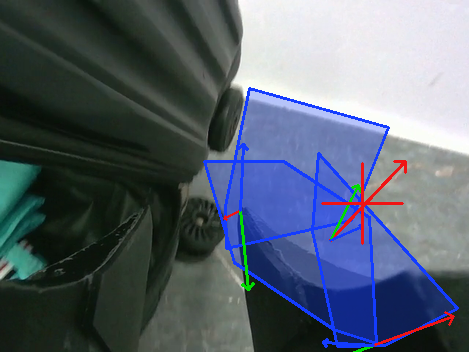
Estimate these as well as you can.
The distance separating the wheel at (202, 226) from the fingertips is 15 centimetres.
